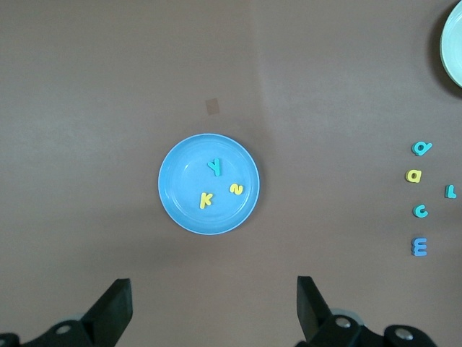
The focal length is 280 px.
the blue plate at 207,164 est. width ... 19.7 cm
